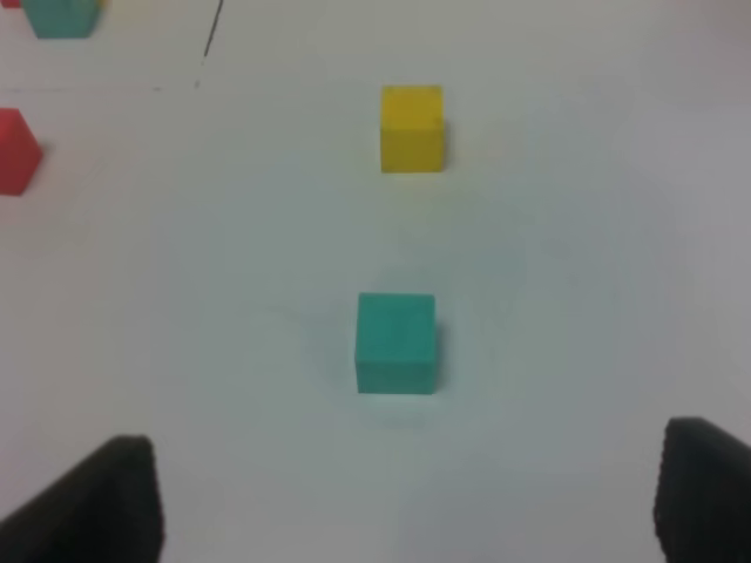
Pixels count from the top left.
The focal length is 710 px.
axial distance tip to the teal cube at (397, 341) = 22cm
the yellow cube at (413, 127) left-right relation to gripper = right
the teal cube at (397, 341) L/R = right
